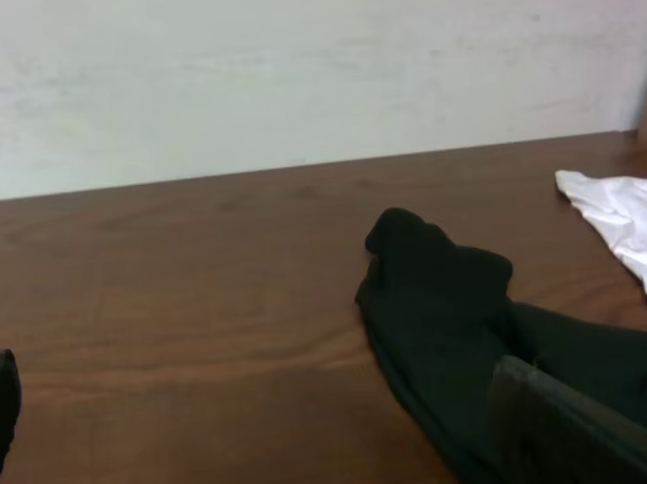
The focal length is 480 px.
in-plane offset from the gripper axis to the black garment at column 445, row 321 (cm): 12 right, 12 down
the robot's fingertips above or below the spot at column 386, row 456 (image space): above
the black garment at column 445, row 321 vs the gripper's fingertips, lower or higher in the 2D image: higher
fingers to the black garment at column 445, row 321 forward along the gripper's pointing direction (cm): 18
